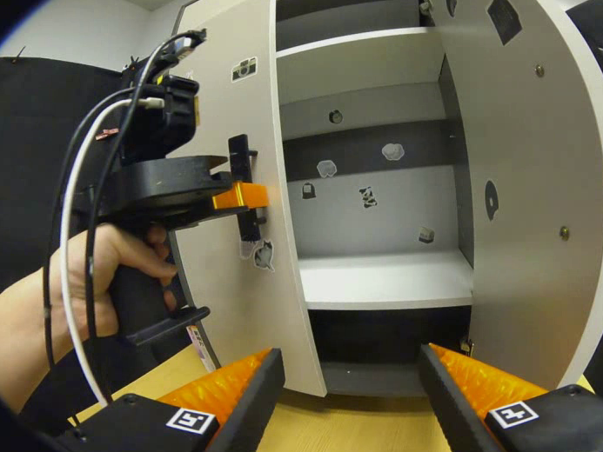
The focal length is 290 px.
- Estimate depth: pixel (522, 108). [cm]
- Maybe 11.2 centimeters.
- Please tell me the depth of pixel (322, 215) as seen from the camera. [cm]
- 61.4 centimeters, roughly.
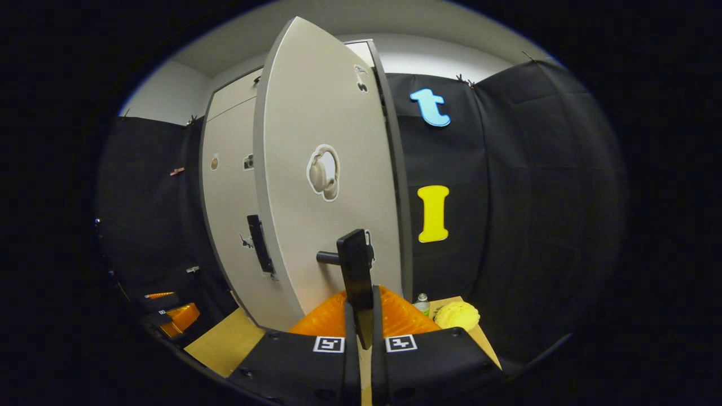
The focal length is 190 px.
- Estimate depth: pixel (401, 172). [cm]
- Maybe 28.5 centimeters.
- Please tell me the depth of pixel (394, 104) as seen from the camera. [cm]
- 74.8 centimeters, roughly.
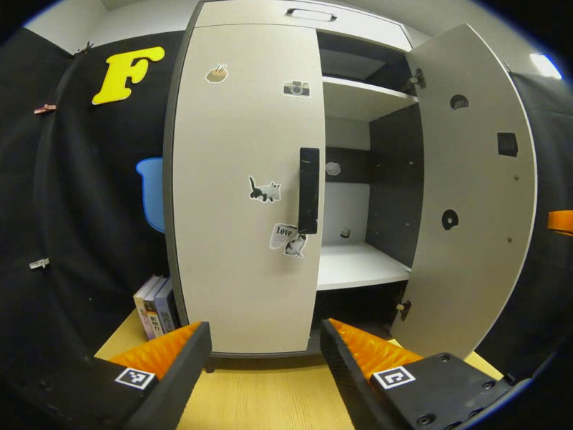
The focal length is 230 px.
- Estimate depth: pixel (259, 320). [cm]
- Maybe 39.6 centimeters.
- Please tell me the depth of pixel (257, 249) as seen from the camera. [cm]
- 36.5 centimeters, roughly.
